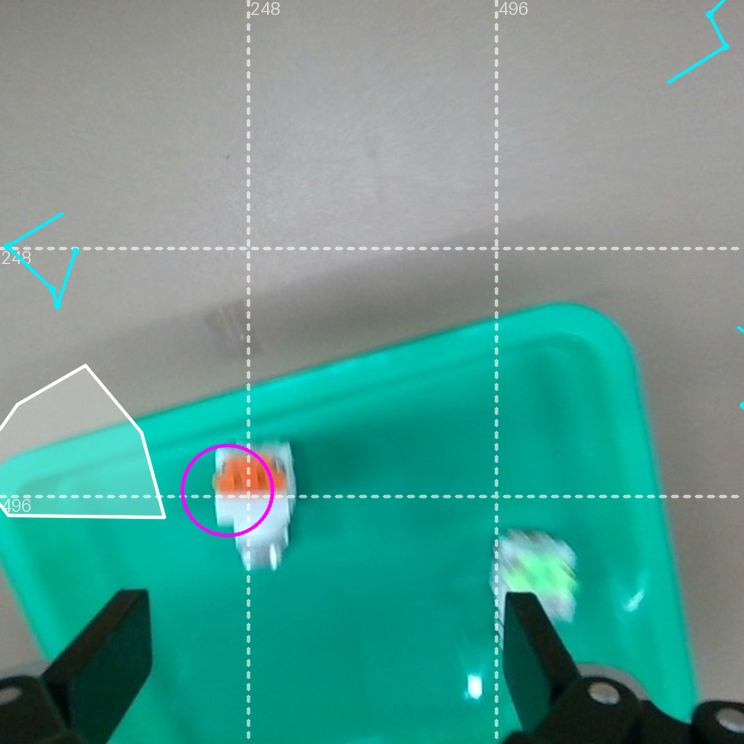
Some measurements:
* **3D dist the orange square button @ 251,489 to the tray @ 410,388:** 10 centimetres
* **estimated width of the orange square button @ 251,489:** 4 centimetres
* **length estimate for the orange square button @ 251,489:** 6 centimetres
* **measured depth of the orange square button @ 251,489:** 30 centimetres
